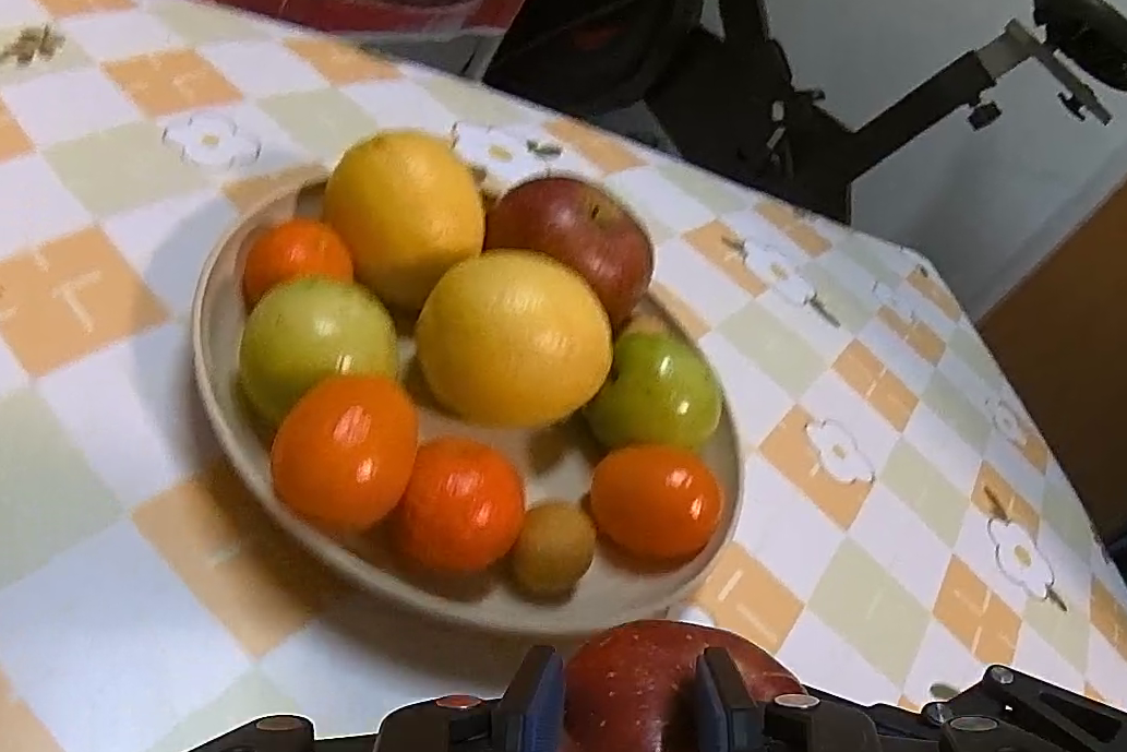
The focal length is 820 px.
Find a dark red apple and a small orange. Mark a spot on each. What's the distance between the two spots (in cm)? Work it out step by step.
Dark red apple: pixel (562, 217), depth: about 27.8 cm
Small orange: pixel (349, 439), depth: about 18.7 cm
Gap across the image: about 9.3 cm
Depth gap = 27.8 - 18.7 = 9.1 cm
Distance = sqrt(gap across the image^2 + depth gap^2) = sqrt(9.3^2 + 9.1^2) = 13.0 cm
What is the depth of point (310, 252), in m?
0.237
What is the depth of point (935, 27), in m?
1.213
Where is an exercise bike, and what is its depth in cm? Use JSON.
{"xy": [610, 30], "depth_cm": 123.2}
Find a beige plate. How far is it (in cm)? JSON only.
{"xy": [555, 458], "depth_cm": 28.0}
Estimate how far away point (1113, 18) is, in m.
0.788
